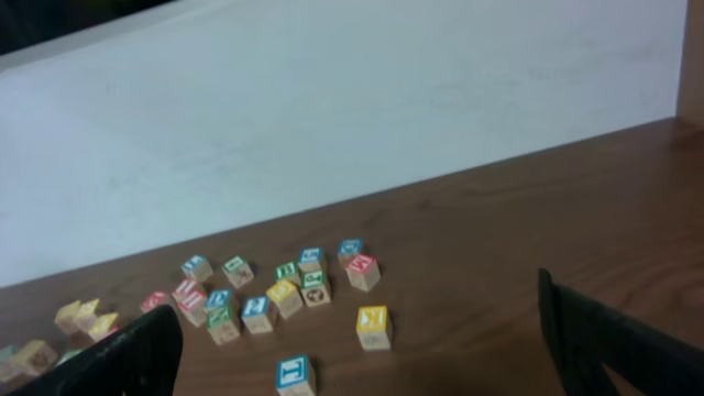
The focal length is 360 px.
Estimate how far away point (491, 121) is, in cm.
61.1
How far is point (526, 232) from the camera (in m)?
0.465
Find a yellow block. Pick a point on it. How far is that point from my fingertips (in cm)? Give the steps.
Where the fingertips would meet: pixel (347, 327), depth ≈ 9.5 cm
Yellow block: pixel (372, 318), depth ≈ 36.8 cm
Ahead = object depth - fingertip depth = 36.8 - 9.5 = 27.3 cm
Right of the fingertips ≈ 2.5 cm
Down from the fingertips ≈ 9.1 cm
Straight-line distance = √(ahead² + right² + down²) = √(27.3² + 2.5² + 9.1²) = 28.9 cm
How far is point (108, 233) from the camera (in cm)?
66.6
